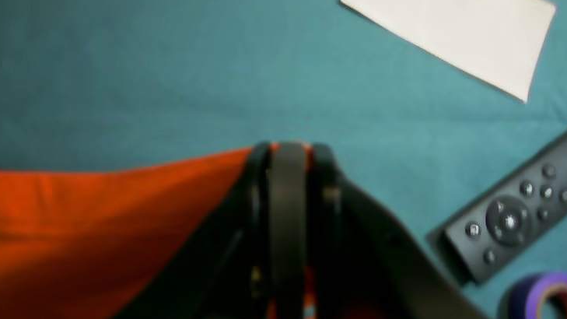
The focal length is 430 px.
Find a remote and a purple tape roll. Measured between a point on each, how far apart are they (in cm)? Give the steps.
Remote: at (537, 194), depth ≈ 26.3 cm
Purple tape roll: at (558, 288), depth ≈ 24.8 cm
Difference in the image plane ≈ 5.5 cm
Depth difference = 26.3 - 24.8 = 1.5 cm
Straight-line distance = √(difference in the image plane² + depth difference²) = √(5.5² + 1.5²) = 5.7 cm
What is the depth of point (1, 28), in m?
0.217
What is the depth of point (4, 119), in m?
0.212
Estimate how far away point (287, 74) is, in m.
0.250
